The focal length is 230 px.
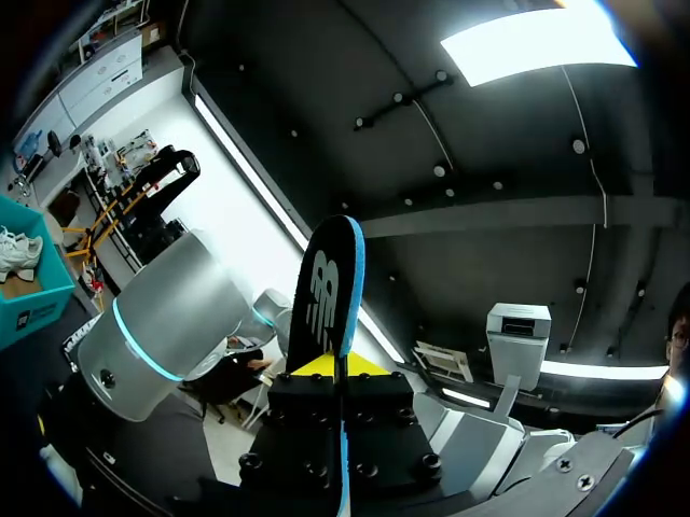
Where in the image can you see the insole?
(329, 285)

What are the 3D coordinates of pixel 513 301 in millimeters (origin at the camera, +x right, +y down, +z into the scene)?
(2160, 466, 2272)

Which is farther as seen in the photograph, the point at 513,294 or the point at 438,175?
the point at 513,294

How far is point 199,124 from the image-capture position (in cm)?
237.2

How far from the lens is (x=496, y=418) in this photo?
37.7 centimetres

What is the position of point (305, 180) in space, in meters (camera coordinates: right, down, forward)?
(-0.538, -1.205, 3.090)

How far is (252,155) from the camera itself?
8.388ft

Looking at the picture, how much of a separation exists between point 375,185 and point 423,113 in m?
1.160

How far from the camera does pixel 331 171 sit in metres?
3.052

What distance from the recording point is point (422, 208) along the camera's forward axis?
2.159 meters

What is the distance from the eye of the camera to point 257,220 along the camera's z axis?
3026 mm

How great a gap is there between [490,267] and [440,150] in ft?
4.825

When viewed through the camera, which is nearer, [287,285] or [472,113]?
[472,113]

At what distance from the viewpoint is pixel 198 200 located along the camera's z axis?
249.0 cm

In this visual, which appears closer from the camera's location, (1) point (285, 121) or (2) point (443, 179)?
(2) point (443, 179)

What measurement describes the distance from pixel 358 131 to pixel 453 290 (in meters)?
2.459

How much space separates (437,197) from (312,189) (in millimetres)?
1807

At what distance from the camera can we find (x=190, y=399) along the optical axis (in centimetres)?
70.8
